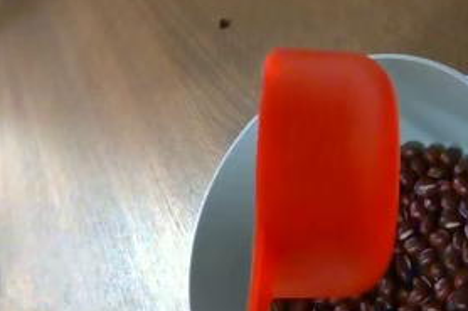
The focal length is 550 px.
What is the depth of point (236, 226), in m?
0.21
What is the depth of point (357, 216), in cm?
9.8
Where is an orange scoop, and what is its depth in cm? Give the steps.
Location: (327, 167)
Opposite edges: (257, 202), (396, 211)
Size in the image = √((396 − 257)² + (211 − 202)²) = 139 px
True size ≈ 2.5 cm
Depth = focal length × true size ÷ size in the image = 550 × 2.5 ÷ 139 = 9.9 cm
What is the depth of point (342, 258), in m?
0.10
